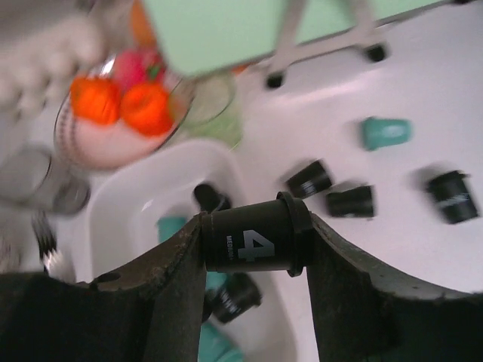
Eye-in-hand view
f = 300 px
distance from camera to the black coffee capsule at x=448, y=190: 258 mm
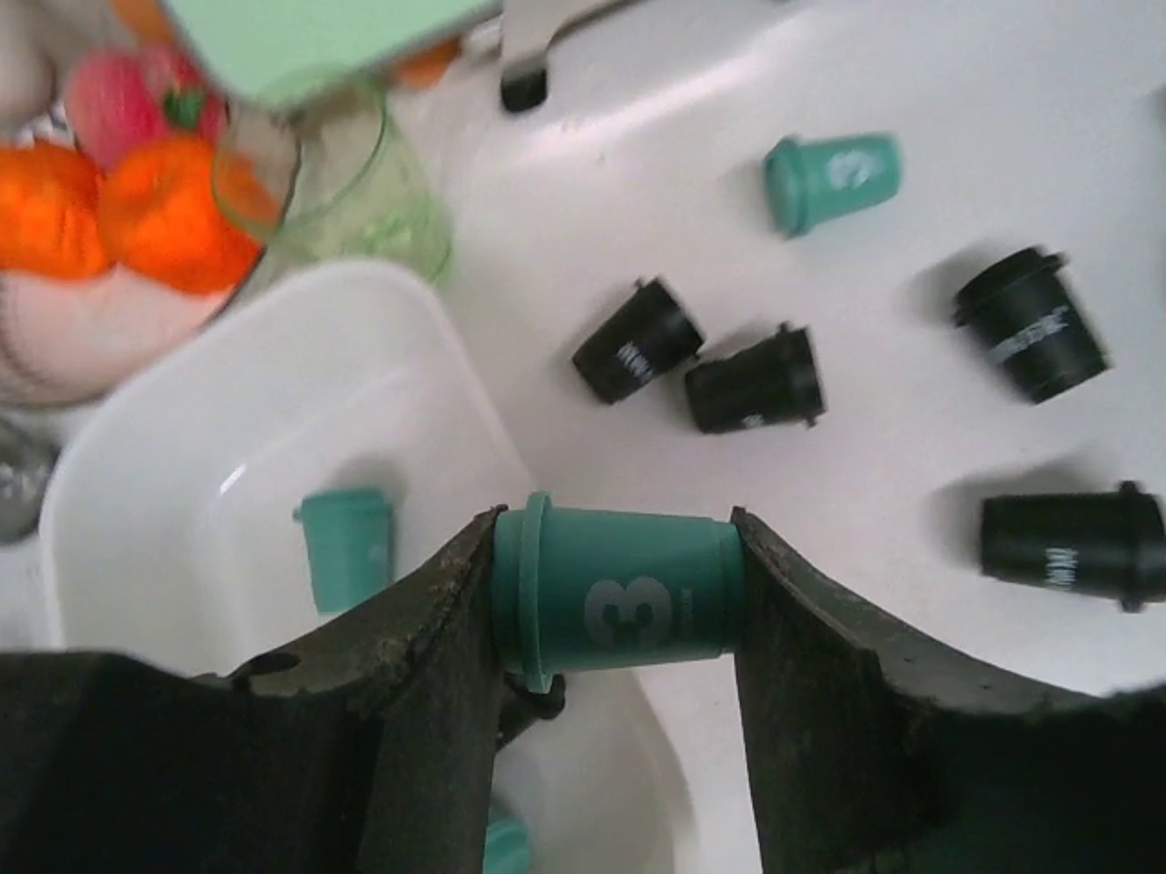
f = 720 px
distance from camera to the green cup at x=820, y=181: 251 mm
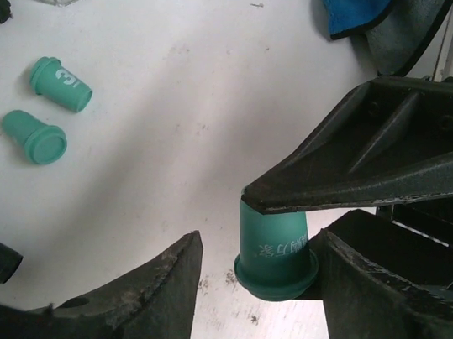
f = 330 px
distance from camera to the green cup at x=50, y=81: 273 mm
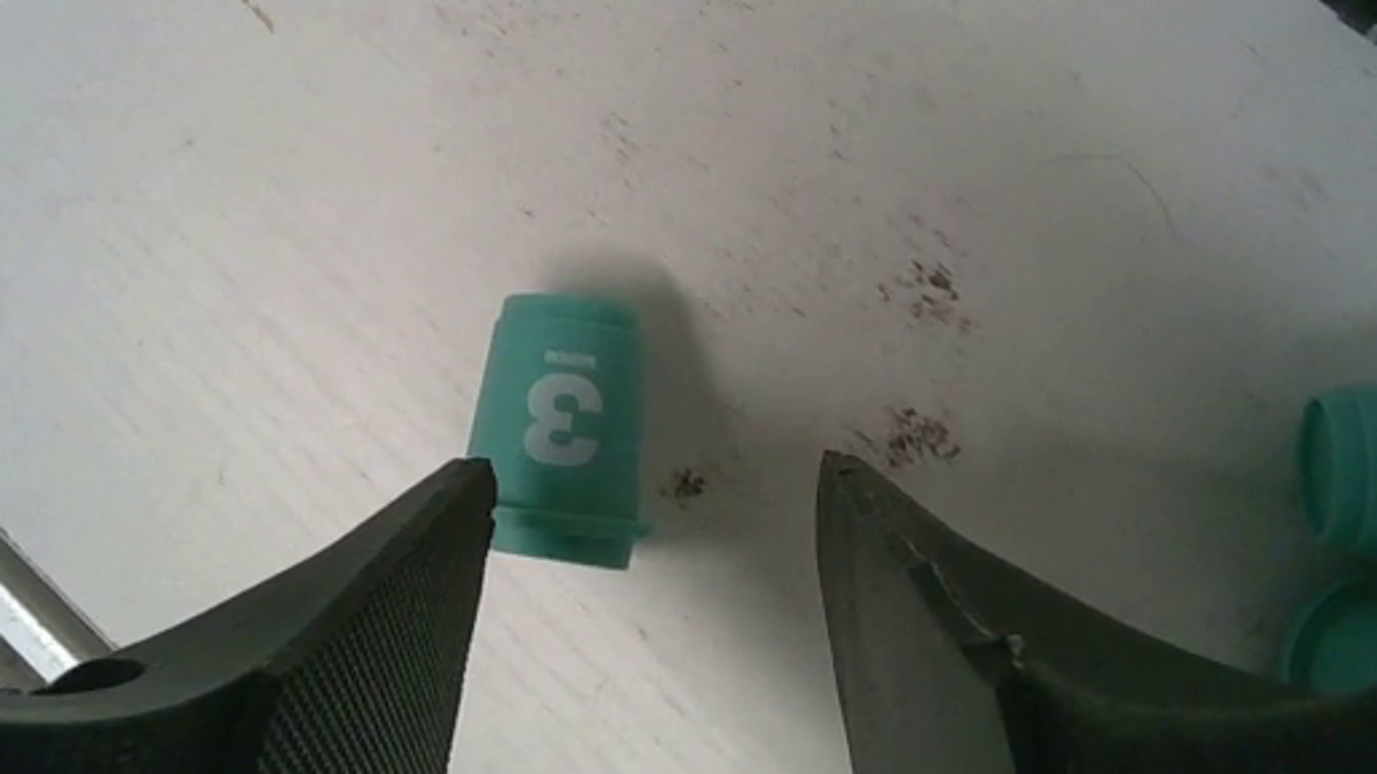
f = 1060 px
distance from camera to the translucent green cup at x=558, y=395: 166 mm
